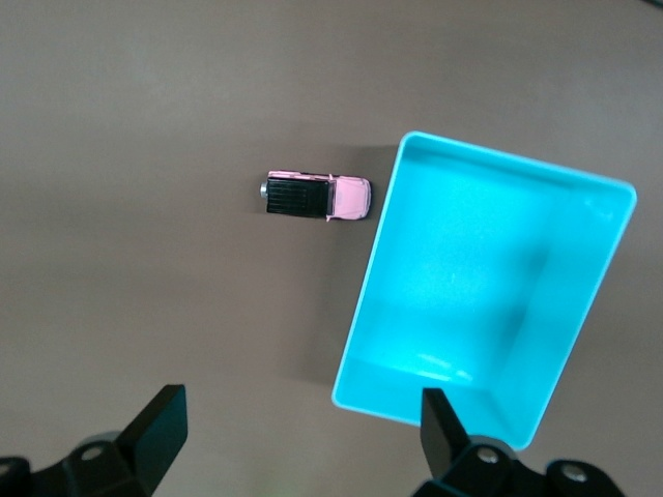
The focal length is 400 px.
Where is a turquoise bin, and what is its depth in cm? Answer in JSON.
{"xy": [495, 243], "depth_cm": 50.7}
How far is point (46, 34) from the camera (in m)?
0.483
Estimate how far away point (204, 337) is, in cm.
56.8
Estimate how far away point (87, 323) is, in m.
0.575
